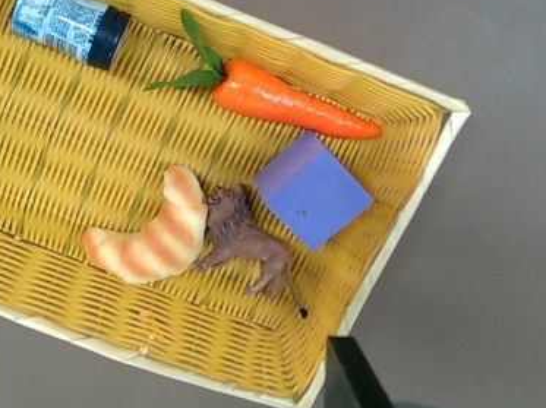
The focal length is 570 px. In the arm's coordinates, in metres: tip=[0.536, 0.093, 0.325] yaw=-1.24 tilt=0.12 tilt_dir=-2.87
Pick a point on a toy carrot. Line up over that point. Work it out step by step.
Toy carrot: at (249, 89)
Spot straight below the gripper: (188, 124)
Error right in the image ≈ 0.049 m
Error up in the image ≈ 0.034 m
Image right, in the arm's axes = (cos(yaw), sin(yaw)) = (cos(-1.24), sin(-1.24)) = (0.325, -0.946)
Image up, in the arm's axes = (-sin(yaw), cos(yaw)) = (0.946, 0.325)
Move = error right × image right + error up × image up = 0.049 × (0.325, -0.946) + 0.034 × (0.946, 0.325) = (0.048, -0.035) m
New position = tip + move = (0.536, 0.093) + (0.048, -0.035) = (0.584, 0.058) m
Length of the move = √(0.048² + (-0.035)²) = 0.059 m
Lined up to begin with (within 0.02 m)? 0.059 ≥ 0.02, so no
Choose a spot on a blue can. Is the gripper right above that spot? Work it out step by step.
Blue can: at (84, 27)
Spot straight below the gripper: (188, 124)
Error right in the image ≈ -0.072 m
Error up in the image ≈ 0.085 m
Image right, in the arm's axes = (cos(yaw), sin(yaw)) = (cos(-1.24), sin(-1.24)) = (0.325, -0.946)
Image up, in the arm's axes = (-sin(yaw), cos(yaw)) = (0.946, 0.325)
Move = error right × image right + error up × image up = -0.072 × (0.325, -0.946) + 0.085 × (0.946, 0.325) = (0.057, 0.096) m
New position = tip + move = (0.536, 0.093) + (0.057, 0.096) = (0.593, 0.189) m
Length of the move = √(0.057² + 0.096²) = 0.112 m
Lined up (within 0.02 m)? 0.112 ≥ 0.02, so no
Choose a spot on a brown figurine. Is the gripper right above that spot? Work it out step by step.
Brown figurine: at (236, 236)
Spot straight below the gripper: (188, 124)
Error right in the image ≈ 0.038 m
Error up in the image ≈ -0.089 m
Image right, in the arm's axes = (cos(yaw), sin(yaw)) = (cos(-1.24), sin(-1.24)) = (0.325, -0.946)
Image up, in the arm's axes = (-sin(yaw), cos(yaw)) = (0.946, 0.325)
Move = error right × image right + error up × image up = 0.038 × (0.325, -0.946) + (-0.089) × (0.946, 0.325) = (-0.072, -0.065) m
New position = tip + move = (0.536, 0.093) + (-0.072, -0.065) = (0.464, 0.028) m
Length of the move = √((-0.072)² + (-0.065)²) = 0.097 m
Lined up (within 0.02 m)? 0.097 ≥ 0.02, so no
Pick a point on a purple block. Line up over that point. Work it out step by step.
Purple block: at (308, 187)
Spot straight below the gripper: (188, 124)
Error right in the image ≈ 0.091 m
Error up in the image ≈ -0.038 m
Image right, in the arm's axes = (cos(yaw), sin(yaw)) = (cos(-1.24), sin(-1.24)) = (0.325, -0.946)
Image up, in the arm's axes = (-sin(yaw), cos(yaw)) = (0.946, 0.325)
Move = error right × image right + error up × image up = 0.091 × (0.325, -0.946) + (-0.038) × (0.946, 0.325) = (-0.006, -0.098) m
New position = tip + move = (0.536, 0.093) + (-0.006, -0.098) = (0.530, -0.005) m
Length of the move = √((-0.006)² + (-0.098)²) = 0.098 m
Lined up to begin with (within 0.02 m)? 0.098 ≥ 0.02, so no
